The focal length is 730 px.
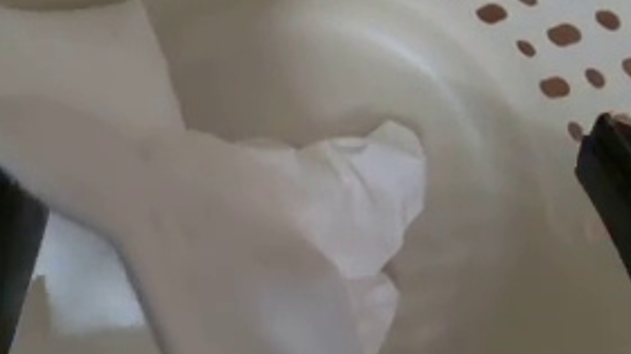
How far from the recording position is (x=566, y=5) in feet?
1.331

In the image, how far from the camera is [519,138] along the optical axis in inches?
19.74

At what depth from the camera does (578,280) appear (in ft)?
1.549

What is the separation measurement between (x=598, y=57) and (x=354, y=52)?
0.151 metres

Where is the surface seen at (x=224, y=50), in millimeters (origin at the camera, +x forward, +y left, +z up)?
(463, 59, 81)

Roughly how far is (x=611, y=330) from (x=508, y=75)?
0.170 meters

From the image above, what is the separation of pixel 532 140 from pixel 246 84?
0.195 m

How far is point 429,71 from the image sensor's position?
50.1cm

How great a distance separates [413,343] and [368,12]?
0.735 ft

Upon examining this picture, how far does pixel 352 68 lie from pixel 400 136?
5.6 cm

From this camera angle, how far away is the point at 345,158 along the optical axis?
0.467m

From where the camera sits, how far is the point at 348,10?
47.3 cm

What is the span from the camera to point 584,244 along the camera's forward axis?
0.479 m

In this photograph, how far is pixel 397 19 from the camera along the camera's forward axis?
478mm

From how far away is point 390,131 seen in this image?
0.502 metres

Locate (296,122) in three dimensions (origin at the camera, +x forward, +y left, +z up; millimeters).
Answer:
(482, 13, 36)

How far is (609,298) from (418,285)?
12.3cm

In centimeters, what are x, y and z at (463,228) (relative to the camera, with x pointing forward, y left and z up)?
(51.7, -10.3, -3.6)
